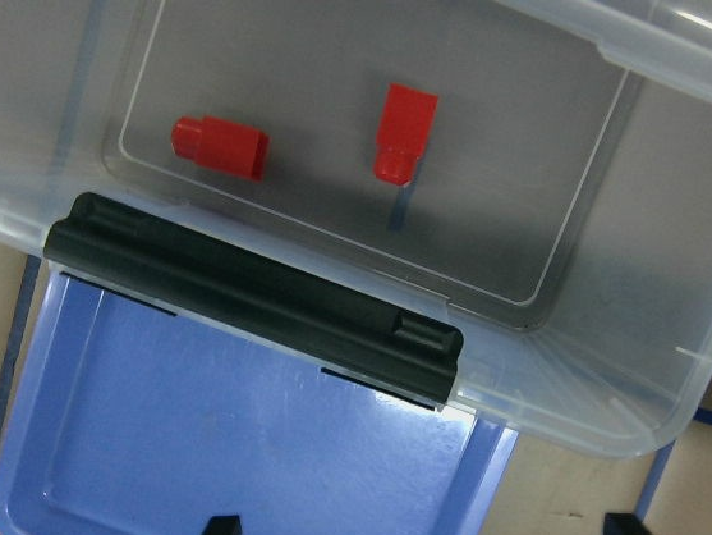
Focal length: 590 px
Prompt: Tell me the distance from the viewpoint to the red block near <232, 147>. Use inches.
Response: 14.6 in or so.

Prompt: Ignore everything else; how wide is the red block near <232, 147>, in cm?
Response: Close to 3.0 cm.

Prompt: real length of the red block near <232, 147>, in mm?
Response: About 60 mm, I think.

